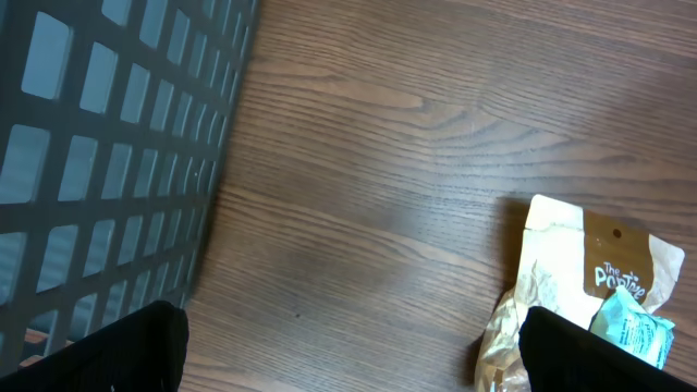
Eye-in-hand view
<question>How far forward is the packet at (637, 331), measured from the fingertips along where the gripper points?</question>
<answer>Estimated 10.2 cm.</answer>
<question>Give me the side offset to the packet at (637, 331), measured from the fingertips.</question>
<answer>I'd say 19.5 cm right.</answer>
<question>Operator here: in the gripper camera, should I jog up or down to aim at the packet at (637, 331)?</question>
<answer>Looks like down.</answer>
